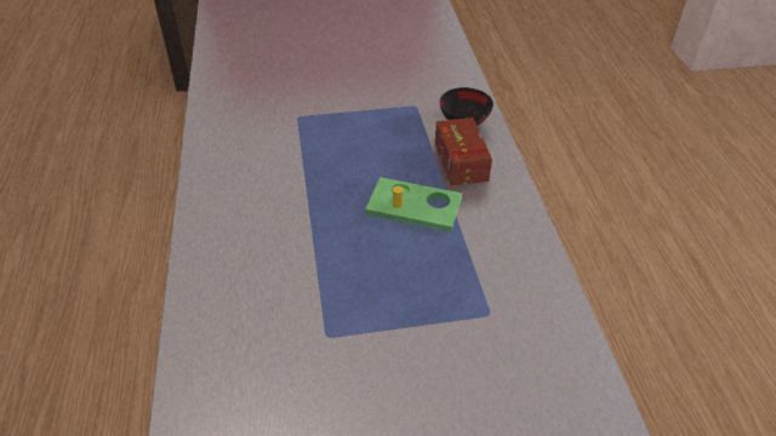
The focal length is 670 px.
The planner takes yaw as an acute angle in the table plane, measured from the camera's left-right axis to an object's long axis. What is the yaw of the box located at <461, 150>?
approx. 80°
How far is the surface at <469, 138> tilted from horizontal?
approx. 0°
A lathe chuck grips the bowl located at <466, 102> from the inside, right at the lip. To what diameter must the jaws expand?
approx. 0.092 m
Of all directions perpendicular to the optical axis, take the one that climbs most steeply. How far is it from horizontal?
approx. 46°
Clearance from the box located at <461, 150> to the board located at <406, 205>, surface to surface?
approx. 0.024 m
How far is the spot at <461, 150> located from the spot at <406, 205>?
approx. 0.130 m
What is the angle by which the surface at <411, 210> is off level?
approx. 0°
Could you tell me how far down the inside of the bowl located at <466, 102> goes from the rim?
approx. 0.041 m
